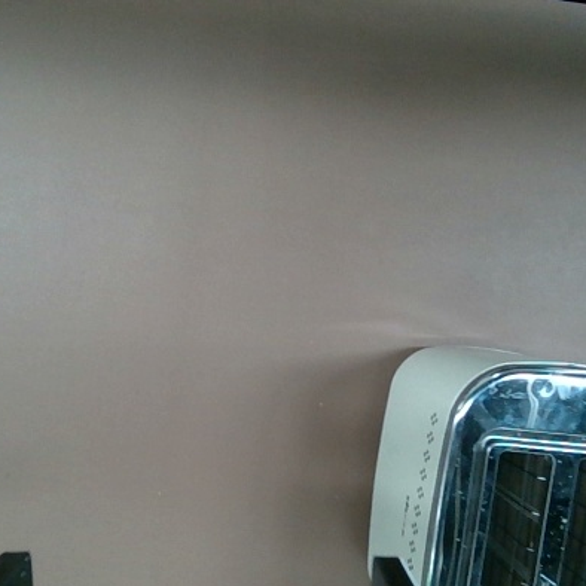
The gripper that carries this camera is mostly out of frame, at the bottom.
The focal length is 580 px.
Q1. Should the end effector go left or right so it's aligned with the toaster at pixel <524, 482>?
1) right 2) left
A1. 1) right

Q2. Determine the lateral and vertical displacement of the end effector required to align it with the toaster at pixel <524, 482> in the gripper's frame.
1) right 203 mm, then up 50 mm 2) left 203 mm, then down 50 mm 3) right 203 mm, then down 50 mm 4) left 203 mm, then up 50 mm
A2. 3) right 203 mm, then down 50 mm

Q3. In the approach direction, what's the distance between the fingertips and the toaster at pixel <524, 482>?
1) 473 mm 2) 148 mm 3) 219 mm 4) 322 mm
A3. 3) 219 mm

